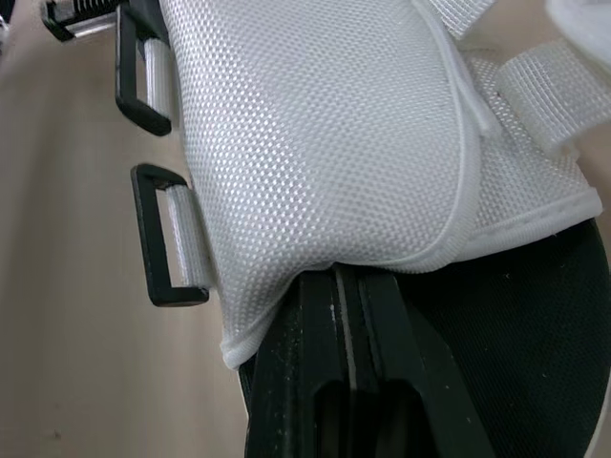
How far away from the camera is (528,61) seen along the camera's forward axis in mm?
100

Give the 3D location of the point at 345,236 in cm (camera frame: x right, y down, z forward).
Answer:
(0.7, 0.1, 7.0)

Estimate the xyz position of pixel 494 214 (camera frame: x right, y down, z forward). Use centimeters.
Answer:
(4.4, -0.3, 8.7)

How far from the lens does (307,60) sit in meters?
0.086

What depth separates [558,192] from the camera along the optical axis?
0.304ft

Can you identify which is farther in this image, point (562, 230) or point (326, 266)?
point (562, 230)

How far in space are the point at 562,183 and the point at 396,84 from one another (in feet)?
0.161

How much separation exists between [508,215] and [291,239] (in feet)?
0.175

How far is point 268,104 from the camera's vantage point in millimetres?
81

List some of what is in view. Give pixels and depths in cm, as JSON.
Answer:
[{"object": "sandal", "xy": [363, 125], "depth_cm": 8.0}]

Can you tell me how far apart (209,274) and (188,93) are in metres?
0.045

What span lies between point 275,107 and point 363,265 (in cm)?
3.8

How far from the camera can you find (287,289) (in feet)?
0.250

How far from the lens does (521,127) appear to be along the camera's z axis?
0.097m

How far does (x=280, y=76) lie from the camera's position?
3.29 inches

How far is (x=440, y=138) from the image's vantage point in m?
0.083
